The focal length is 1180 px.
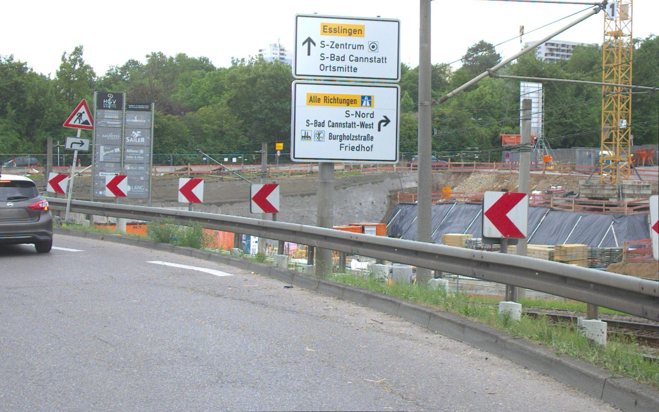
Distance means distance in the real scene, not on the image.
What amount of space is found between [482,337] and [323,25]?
352 inches

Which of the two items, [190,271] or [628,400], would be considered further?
[190,271]

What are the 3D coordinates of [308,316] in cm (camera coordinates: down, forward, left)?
(126, 1304, 21)

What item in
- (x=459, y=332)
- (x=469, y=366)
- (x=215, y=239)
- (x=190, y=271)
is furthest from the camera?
(x=215, y=239)

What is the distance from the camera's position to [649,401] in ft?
24.0

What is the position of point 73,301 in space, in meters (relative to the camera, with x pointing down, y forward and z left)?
(1.24, 14.68, 3.17)

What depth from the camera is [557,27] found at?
70.7 ft

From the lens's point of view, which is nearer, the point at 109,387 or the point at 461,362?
the point at 109,387

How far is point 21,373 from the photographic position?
9.31 metres

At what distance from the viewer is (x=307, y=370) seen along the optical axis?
368 inches

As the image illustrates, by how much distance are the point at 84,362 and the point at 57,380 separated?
0.88 m

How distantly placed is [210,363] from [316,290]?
20.2 feet

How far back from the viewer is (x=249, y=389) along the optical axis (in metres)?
8.57

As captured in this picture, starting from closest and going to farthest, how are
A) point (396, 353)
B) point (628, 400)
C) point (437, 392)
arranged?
1. point (628, 400)
2. point (437, 392)
3. point (396, 353)

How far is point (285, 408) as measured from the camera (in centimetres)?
783

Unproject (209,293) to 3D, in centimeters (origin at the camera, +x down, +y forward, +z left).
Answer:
(121, 1566, 156)

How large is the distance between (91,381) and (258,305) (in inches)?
214

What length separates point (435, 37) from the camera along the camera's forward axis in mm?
18683

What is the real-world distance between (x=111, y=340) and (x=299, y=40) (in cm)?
825

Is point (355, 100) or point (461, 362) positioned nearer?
point (461, 362)

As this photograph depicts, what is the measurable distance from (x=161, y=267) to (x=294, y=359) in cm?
956

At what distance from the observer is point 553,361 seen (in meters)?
9.02

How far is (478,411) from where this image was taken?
25.0 feet
